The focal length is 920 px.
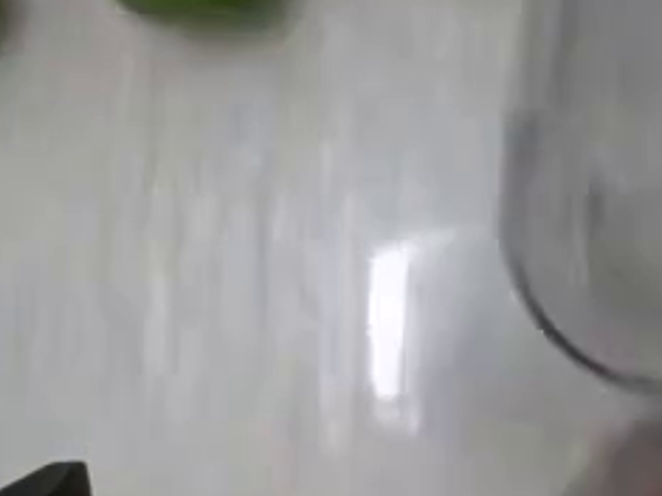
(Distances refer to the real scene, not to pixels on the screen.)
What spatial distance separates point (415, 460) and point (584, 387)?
5.6 centimetres

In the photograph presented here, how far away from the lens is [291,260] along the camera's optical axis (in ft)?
0.961

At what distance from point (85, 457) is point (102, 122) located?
0.374 feet

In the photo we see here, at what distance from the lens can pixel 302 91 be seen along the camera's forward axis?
0.969ft

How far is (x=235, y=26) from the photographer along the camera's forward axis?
30.2cm

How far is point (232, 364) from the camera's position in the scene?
0.972 feet

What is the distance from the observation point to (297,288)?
29.2 cm

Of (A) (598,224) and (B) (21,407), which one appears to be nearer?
(A) (598,224)

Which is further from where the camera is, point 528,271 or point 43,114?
point 43,114

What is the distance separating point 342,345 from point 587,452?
8.1cm

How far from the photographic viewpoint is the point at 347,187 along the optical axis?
0.290m

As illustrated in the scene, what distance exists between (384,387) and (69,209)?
0.124 meters

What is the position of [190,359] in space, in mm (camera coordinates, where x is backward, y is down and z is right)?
(-300, 37, -47)

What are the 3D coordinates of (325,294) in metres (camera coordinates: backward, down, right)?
(-0.290, 0.015, -0.002)

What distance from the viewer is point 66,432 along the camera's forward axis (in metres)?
0.310

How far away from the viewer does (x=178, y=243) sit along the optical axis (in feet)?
0.995

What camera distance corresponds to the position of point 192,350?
0.300 m

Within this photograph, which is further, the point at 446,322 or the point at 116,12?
the point at 116,12

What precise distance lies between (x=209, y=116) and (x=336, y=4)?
0.054m

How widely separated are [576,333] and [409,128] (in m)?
0.080

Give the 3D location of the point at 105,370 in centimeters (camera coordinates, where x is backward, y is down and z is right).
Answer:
(-30.8, 4.2, -7.7)
